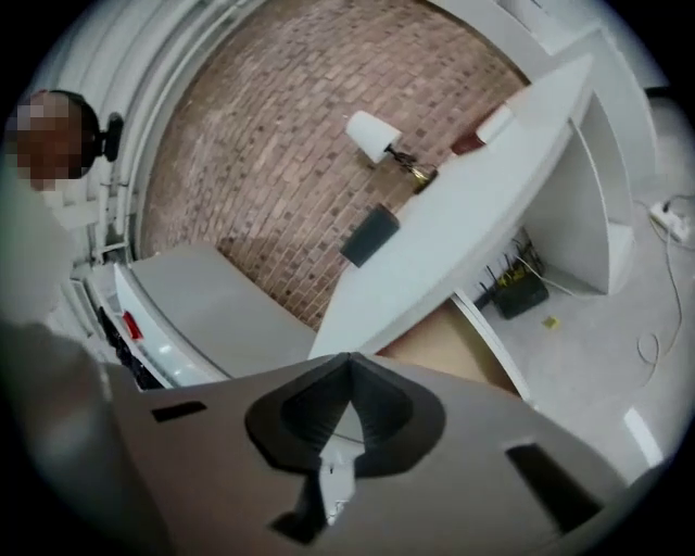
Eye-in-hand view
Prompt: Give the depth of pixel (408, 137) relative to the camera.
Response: 59.6 cm

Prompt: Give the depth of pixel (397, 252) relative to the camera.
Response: 36.5 cm

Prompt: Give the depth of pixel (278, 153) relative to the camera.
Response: 67.0 cm

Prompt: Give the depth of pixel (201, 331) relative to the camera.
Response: 48.0 cm

